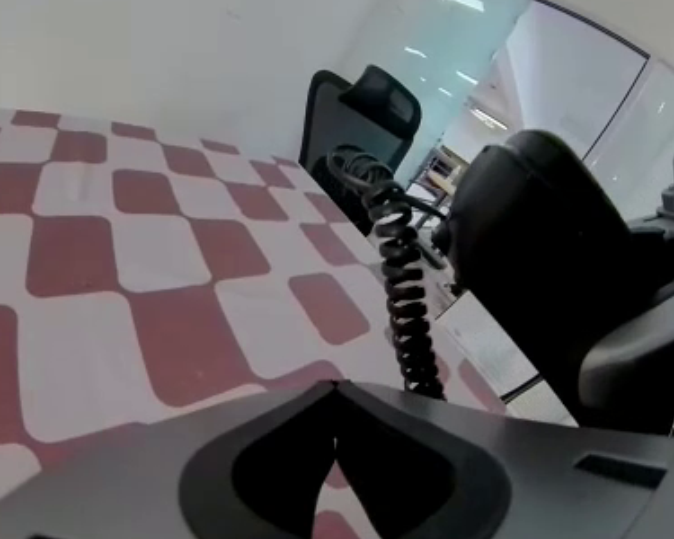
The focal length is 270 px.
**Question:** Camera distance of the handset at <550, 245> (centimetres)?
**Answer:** 6.7 centimetres

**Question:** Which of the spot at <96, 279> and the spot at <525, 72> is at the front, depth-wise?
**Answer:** the spot at <96, 279>

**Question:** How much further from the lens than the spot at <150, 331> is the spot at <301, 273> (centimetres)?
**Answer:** 13.0 centimetres

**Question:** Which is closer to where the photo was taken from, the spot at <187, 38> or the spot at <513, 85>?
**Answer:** the spot at <187, 38>

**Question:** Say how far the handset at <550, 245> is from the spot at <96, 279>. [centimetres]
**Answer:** 24.6 centimetres

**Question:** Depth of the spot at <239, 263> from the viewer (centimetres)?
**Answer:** 24.7 centimetres

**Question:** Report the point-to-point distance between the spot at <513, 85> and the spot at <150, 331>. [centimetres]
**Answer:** 347.1 centimetres

